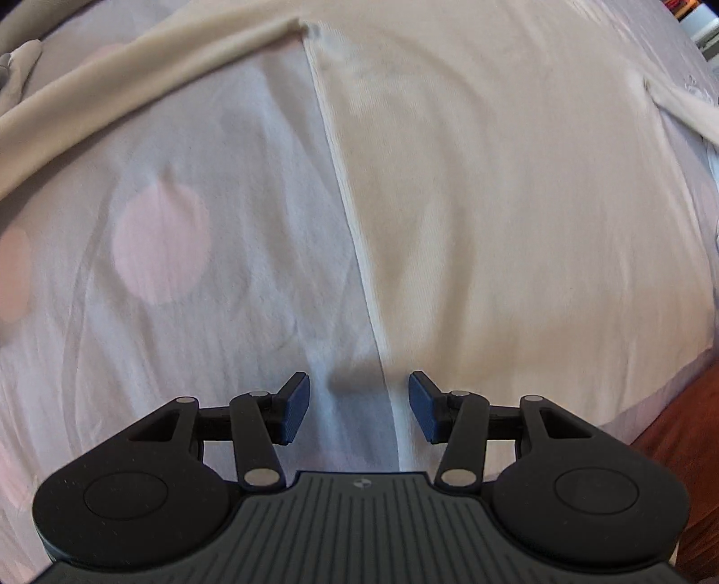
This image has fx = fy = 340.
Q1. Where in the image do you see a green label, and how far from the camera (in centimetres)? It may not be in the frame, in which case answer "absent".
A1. absent

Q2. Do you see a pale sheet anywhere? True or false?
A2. True.

